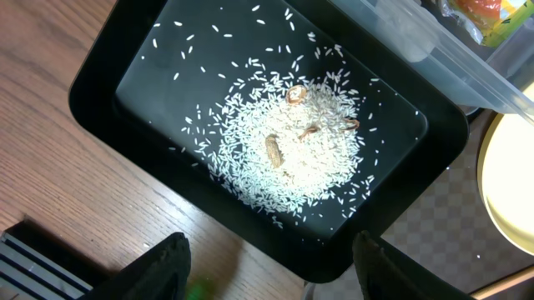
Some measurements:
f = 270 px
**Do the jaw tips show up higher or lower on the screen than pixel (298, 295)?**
higher

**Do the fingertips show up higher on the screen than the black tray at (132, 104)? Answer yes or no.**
no

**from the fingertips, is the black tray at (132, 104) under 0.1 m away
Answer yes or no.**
no

